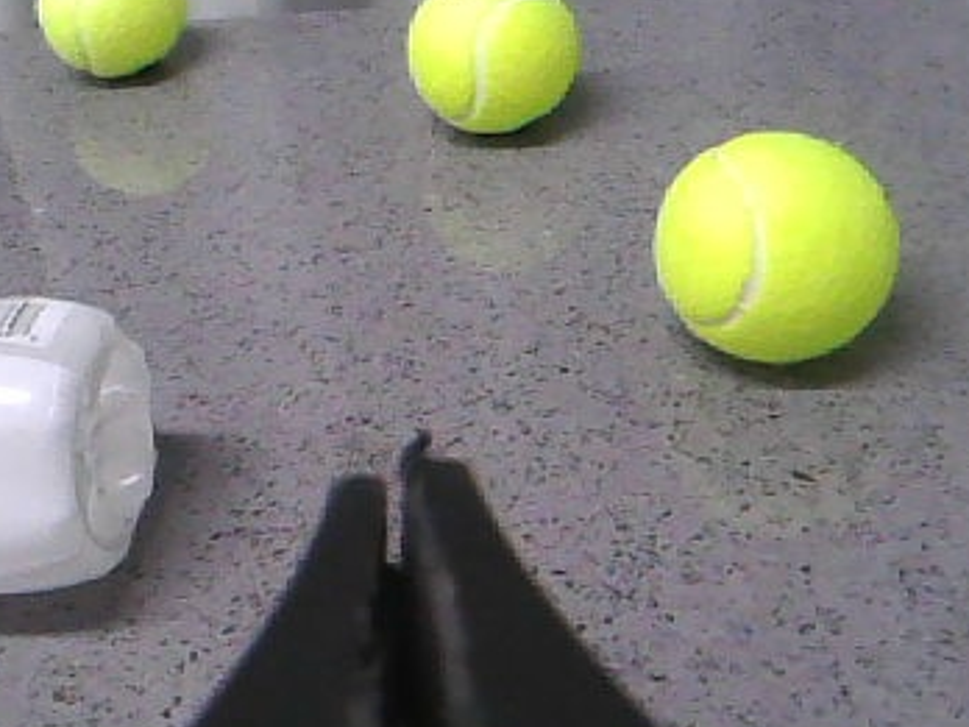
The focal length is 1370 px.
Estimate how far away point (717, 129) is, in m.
0.528
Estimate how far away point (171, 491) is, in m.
0.385
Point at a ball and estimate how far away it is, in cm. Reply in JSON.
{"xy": [772, 235], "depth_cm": 36.7}
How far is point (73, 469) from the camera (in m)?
0.317
